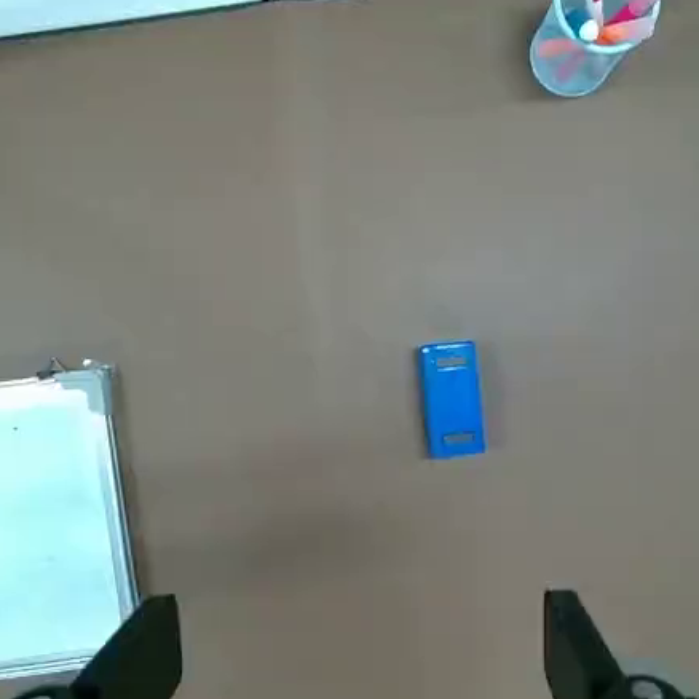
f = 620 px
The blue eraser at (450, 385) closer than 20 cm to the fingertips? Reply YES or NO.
NO

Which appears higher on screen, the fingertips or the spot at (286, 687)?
the fingertips

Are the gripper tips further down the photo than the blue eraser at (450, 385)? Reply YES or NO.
YES

